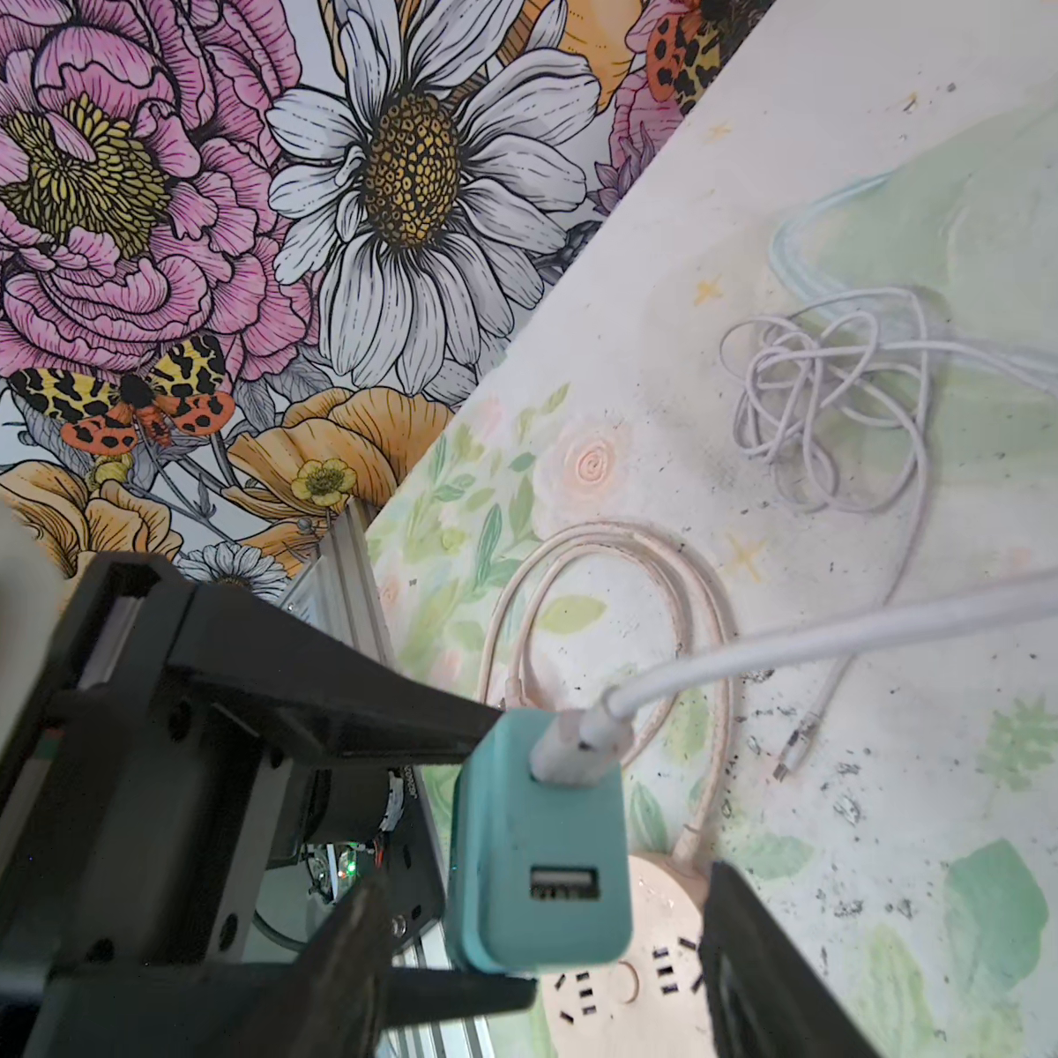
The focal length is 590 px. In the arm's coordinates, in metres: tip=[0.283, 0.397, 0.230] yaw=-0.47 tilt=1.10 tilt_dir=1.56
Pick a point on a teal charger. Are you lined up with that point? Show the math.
Teal charger: at (540, 890)
Where the gripper would land if lowered vertically: (570, 897)
Offset right in the image ~ -0.004 m
Offset up in the image ~ 0.001 m
Image right, in the arm's axes = (cos(yaw), sin(yaw)) = (cos(-0.47), sin(-0.47)) = (0.892, -0.453)
Image up, in the arm's axes = (-sin(yaw), cos(yaw)) = (0.453, 0.892)
Move = offset right * image right + offset up * image up = -0.004 * (0.892, -0.453) + 0.001 * (0.453, 0.892) = (-0.003, 0.003) m
Goal = tip + move = (0.283, 0.397) + (-0.003, 0.003) = (0.280, 0.400) m
Distance to move = sqrt((-0.003)**2 + 0.003**2) = 0.004 m
Lined up (within 0.02 m)? 0.004 < 0.02, so yes
